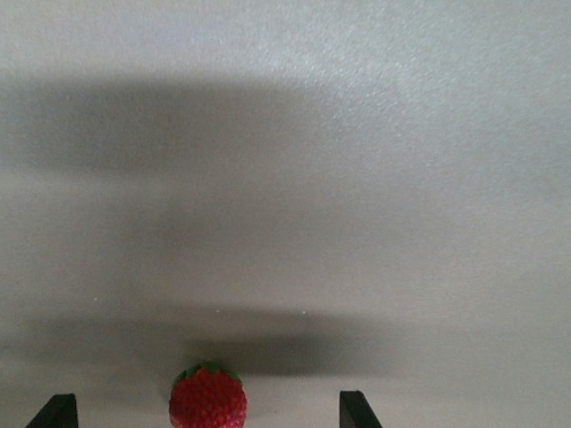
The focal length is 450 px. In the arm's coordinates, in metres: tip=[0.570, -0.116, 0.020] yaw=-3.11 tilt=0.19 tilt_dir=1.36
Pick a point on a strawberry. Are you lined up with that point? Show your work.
Strawberry: pixel (208, 398)
Spot straight below the gripper: (212, 379)
Error right in the image ~ -0.001 m
Error up in the image ~ -0.005 m
Image right, in the arm's axes = (cos(yaw), sin(yaw)) = (cos(-3.11), sin(-3.11)) = (-1.000, -0.032)
Image up, in the arm's axes = (-sin(yaw), cos(yaw)) = (0.032, -1.000)
Move = error right * image right + error up * image up = -0.001 * (-1.000, -0.032) + (-0.005) * (0.032, -1.000) = (0.001, 0.005) m
Target = tip + move = (0.570, -0.116) + (0.001, 0.005) = (0.571, -0.111) m
Distance to move = sqrt(0.001**2 + 0.005**2) = 0.005 m
Lined up (within 0.02 m)? 0.005 < 0.02, so yes
